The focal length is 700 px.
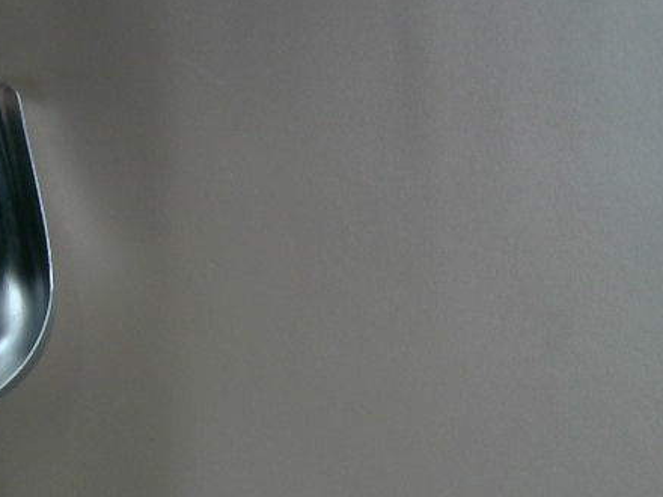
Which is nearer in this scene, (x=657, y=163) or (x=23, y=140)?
(x=23, y=140)

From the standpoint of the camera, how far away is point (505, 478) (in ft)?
1.05

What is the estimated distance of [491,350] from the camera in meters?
0.32

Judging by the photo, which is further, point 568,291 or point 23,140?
point 568,291

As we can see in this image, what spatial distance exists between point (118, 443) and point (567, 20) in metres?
0.28

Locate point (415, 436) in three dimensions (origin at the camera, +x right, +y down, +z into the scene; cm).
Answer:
(3.8, 8.5, 31.8)

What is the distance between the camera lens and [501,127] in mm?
322

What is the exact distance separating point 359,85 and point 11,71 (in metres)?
0.16

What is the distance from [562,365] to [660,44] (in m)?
0.15

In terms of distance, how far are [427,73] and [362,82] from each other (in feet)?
0.10

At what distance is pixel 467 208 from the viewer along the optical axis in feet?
1.05

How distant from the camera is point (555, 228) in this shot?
32.3 cm

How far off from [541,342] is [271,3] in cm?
19.7

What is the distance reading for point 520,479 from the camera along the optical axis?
32.2 centimetres

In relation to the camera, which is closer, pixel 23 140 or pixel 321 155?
pixel 23 140

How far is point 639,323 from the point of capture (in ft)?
1.07

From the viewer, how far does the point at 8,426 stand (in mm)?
306

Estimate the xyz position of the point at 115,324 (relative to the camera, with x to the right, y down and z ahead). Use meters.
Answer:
(-0.098, 0.034, 0.310)

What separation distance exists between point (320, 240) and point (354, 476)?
0.356ft

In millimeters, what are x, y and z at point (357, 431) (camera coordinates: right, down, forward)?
(12, 83, 317)

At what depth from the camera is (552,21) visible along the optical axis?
324 millimetres
